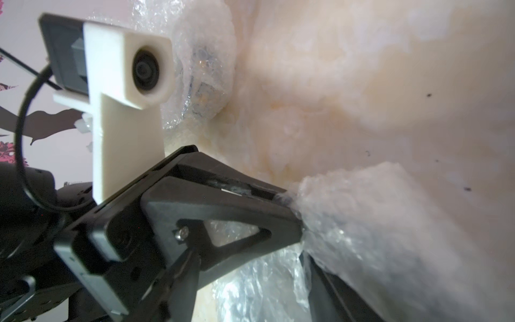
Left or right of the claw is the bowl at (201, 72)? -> Left.
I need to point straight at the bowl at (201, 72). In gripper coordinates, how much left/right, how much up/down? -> Left by 1.9 inches and up by 3.1 inches.
